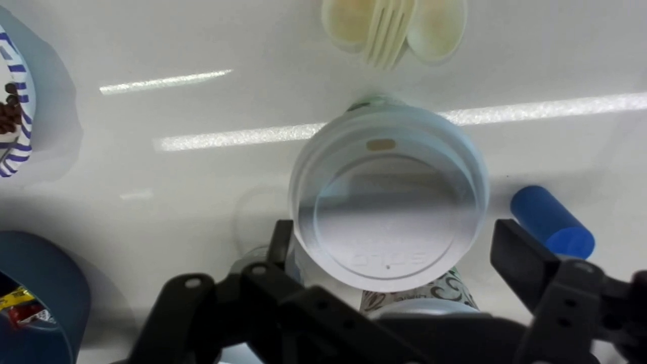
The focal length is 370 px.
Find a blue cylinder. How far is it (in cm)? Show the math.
Location: (551, 220)
Opposite edges: (518, 191), (586, 258)
Apparent span = √((586 − 518)² + (258 − 191)²) = 95 px
Real span ≈ 6.5 cm
Depth = focal length × real span ÷ apparent span = 370 × 6.5 ÷ 95 = 25.3 cm
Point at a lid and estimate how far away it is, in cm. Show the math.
Location: (389, 207)
Opposite edges: (355, 287), (419, 107)
Apparent span = √((419 − 355)² + (287 − 107)²) = 191 px
Real span ≈ 8.5 cm
Depth = focal length × real span ÷ apparent span = 370 × 8.5 ÷ 191 = 16.5 cm
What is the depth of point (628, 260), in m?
0.295
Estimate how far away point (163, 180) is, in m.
0.304
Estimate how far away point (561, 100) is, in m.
0.251
